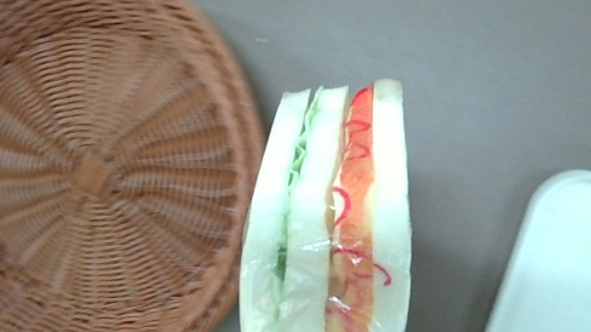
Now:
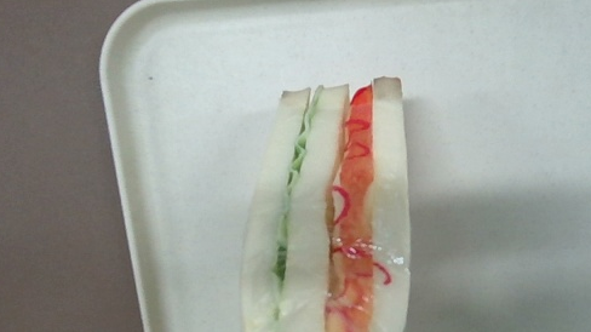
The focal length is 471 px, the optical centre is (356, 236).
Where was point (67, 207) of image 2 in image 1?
[457, 261]
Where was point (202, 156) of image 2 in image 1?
[563, 267]
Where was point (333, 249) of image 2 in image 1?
moved
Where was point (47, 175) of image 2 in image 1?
[456, 238]
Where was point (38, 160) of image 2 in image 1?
[455, 227]
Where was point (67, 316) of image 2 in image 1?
[418, 326]
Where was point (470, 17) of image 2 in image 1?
out of view
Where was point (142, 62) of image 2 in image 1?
[556, 199]
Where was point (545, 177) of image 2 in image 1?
out of view
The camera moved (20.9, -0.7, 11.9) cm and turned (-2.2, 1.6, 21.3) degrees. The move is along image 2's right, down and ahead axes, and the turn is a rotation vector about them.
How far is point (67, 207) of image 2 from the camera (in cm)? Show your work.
Match in image 1: (457, 261)
Lens distortion: small
Without the rotation = (457, 261) rotated by (2.2, -1.6, -21.3) degrees = (442, 207)
Disparity in x = 442 − 67 = 375 px
Pixels from centre = 442 − 356 = 86 px
Depth = (focal length × move right − pixels from centre × move ahead) ÷ disparity = (471 × 20.9 − 86 × 11.9) ÷ 375 = (9843.9 − 1023.4) ÷ 375 = 8820.5 ÷ 375 = 23.5 cm
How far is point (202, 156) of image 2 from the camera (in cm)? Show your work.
Match in image 1: (563, 267)
Lens distortion: small
Without the rotation = (563, 267) rotated by (2.2, -1.6, -21.3) degrees = (542, 175)
Disparity in x = 542 − 202 = 340 px
Pixels from centre = 542 − 356 = 186 px
Depth = (focal length × move right − pixels from centre × move ahead) ÷ disparity = (471 × 20.9 − 186 × 11.9) ÷ 340 = (9843.9 − 2213.4) ÷ 340 = 7630.5 ÷ 340 = 22.4 cm
